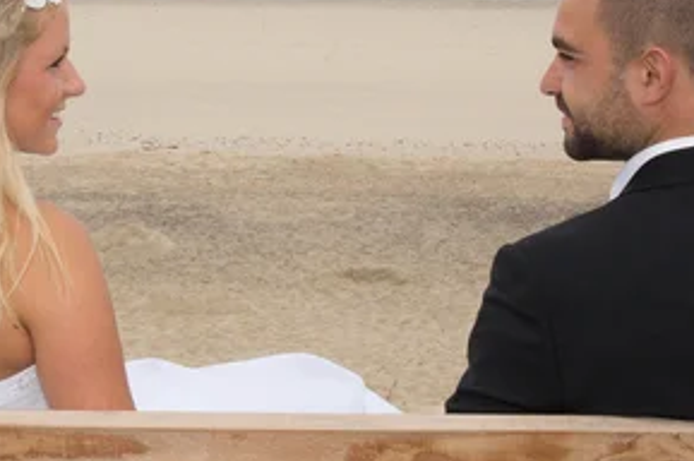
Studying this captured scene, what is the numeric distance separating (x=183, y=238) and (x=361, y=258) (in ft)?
3.15

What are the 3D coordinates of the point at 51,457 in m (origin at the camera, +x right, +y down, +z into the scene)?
(-0.42, 0.32, 2.07)

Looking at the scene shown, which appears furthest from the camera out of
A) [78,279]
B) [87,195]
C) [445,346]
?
[87,195]

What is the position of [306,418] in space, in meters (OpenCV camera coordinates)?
(-0.06, 0.27, 2.04)

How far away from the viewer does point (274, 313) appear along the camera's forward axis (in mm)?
6555

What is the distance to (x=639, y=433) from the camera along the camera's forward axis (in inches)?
79.1

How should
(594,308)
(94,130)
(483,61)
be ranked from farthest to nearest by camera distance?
1. (483,61)
2. (94,130)
3. (594,308)

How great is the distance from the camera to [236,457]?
6.69ft

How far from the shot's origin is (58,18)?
285cm

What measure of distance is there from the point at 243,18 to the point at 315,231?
7515 millimetres

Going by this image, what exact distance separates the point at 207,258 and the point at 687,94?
16.3 ft

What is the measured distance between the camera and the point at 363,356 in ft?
20.0

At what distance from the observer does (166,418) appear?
2032 mm

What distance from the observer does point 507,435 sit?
201 centimetres

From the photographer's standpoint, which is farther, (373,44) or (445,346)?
(373,44)

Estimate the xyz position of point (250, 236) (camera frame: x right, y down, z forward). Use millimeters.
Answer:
(-502, 31, 7545)

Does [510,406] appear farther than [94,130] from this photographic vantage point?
No

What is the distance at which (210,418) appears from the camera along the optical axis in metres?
2.04

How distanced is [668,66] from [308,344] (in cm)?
388

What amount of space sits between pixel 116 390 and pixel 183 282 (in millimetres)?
4279

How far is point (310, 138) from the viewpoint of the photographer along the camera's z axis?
10.0m

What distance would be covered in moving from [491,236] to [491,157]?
197 centimetres
